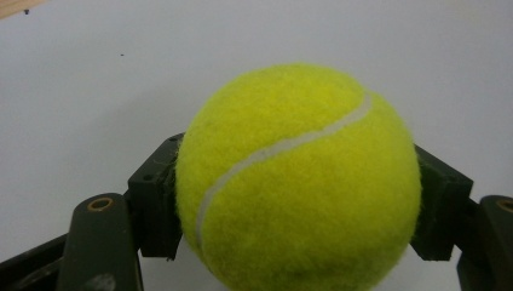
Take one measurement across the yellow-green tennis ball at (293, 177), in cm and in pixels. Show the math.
Physical size ≈ 6.3 cm
Edges: (176, 177), (419, 177)
Size in pixels = 419 - 176 = 243 px
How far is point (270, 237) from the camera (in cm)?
5.8
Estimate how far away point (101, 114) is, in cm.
13.5
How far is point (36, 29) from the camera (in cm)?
14.3
